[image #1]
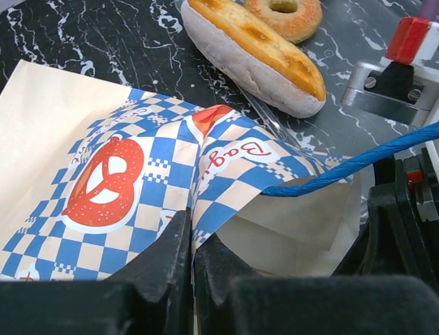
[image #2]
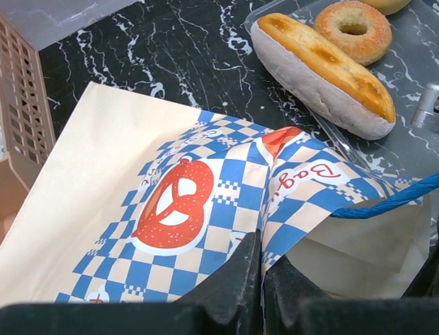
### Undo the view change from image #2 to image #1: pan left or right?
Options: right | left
left

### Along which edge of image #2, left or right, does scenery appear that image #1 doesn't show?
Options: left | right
left

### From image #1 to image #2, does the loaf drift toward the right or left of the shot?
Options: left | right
right

